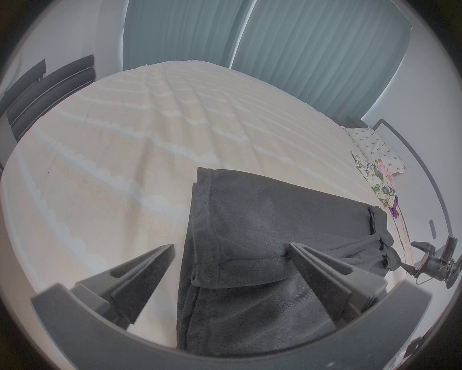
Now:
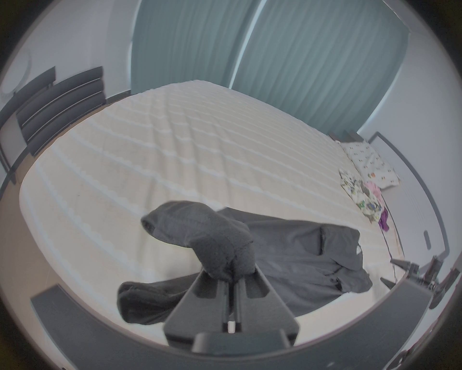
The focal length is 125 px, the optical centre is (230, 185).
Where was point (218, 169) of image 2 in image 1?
[237, 133]
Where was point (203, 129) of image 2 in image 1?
[211, 95]
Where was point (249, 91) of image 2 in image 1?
[249, 74]
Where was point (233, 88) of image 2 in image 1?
[234, 69]
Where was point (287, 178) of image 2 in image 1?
[312, 151]
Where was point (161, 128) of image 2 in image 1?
[160, 92]
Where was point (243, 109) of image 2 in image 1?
[249, 85]
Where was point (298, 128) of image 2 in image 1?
[306, 109]
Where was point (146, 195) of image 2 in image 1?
[138, 163]
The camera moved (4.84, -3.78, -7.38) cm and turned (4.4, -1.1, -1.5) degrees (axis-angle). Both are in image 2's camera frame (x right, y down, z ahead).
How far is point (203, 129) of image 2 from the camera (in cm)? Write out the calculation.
In image 1: (211, 95)
Lens distortion: too large to triangulate
Estimated depth ≈ 38.6 cm
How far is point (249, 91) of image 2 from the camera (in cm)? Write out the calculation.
In image 1: (249, 74)
Lens distortion: too large to triangulate
Estimated depth ≈ 123.6 cm
